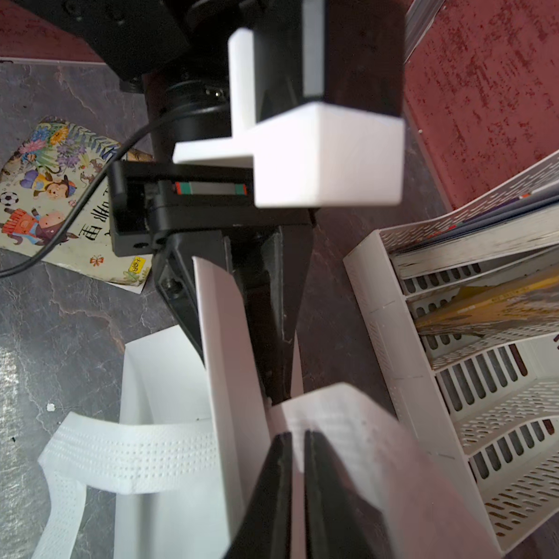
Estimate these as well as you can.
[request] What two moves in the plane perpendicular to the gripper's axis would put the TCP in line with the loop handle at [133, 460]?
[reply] left: 6.5 cm, then down: 3.1 cm
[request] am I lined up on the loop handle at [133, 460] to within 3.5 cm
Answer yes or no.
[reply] no
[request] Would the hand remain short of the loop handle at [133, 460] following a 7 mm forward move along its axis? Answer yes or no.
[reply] yes
